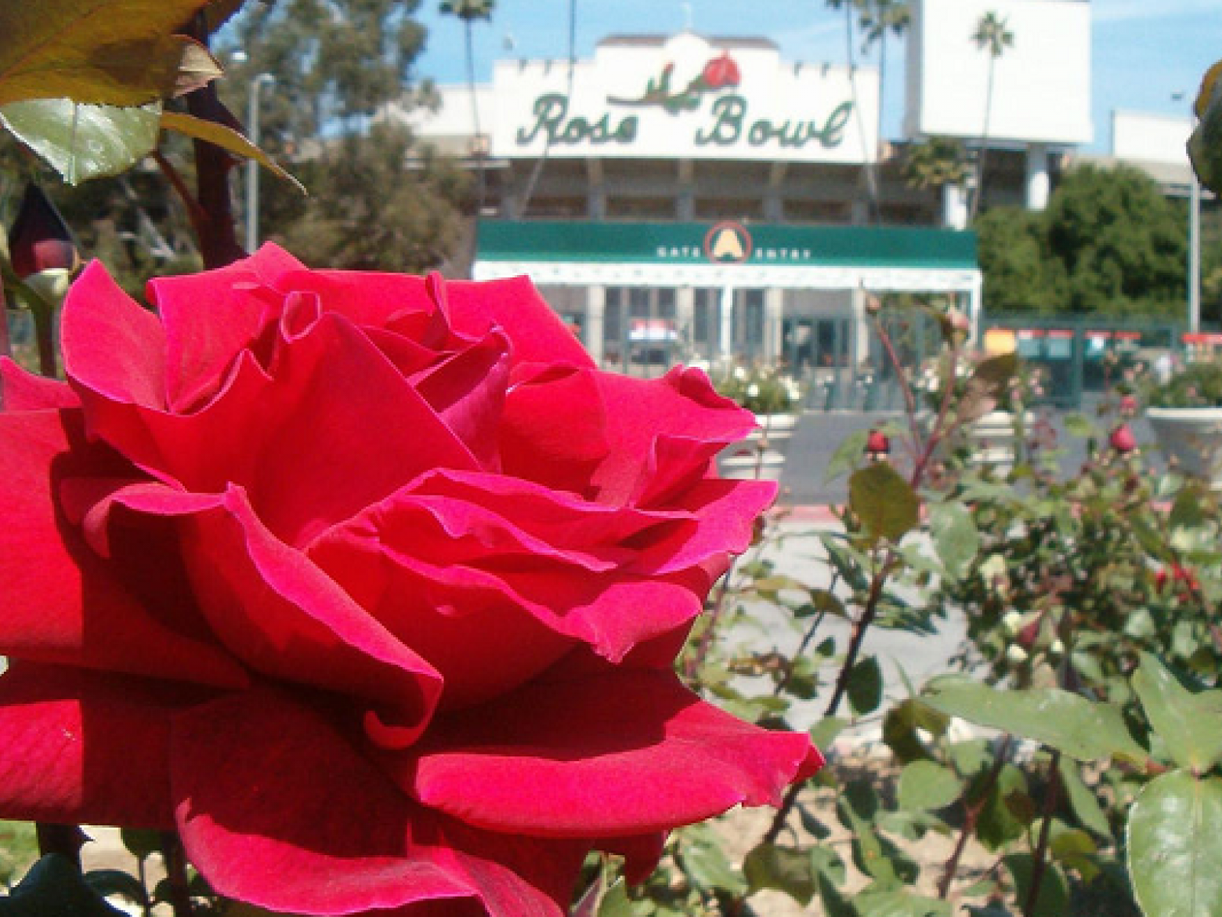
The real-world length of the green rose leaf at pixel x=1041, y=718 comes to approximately 2.4 inches.
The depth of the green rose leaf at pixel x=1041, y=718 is 19.8 inches.
